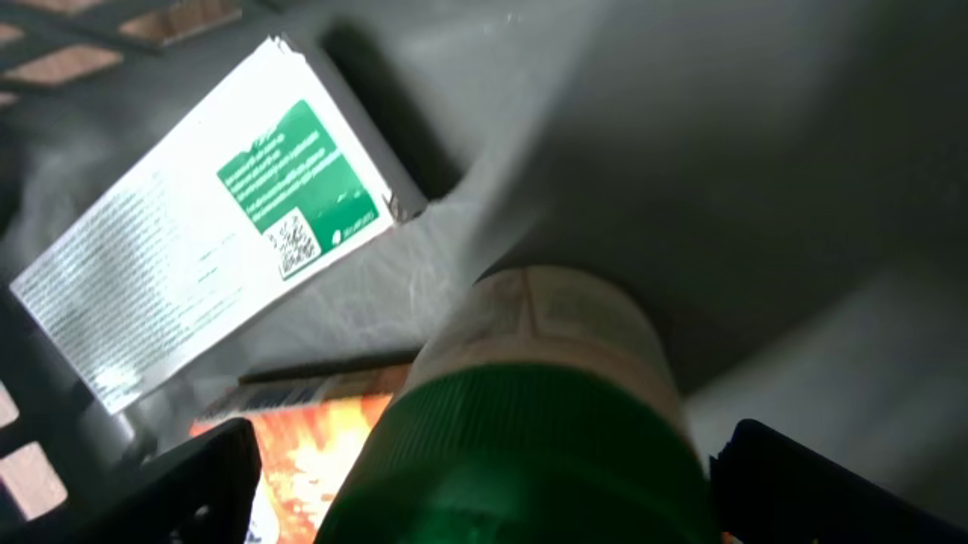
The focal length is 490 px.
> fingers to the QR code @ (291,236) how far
72 mm, roughly.
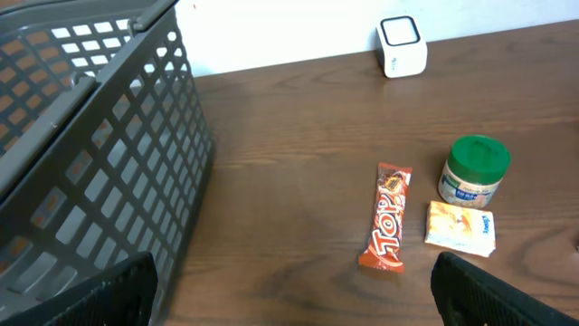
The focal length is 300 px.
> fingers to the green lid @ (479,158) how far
355 mm, roughly.
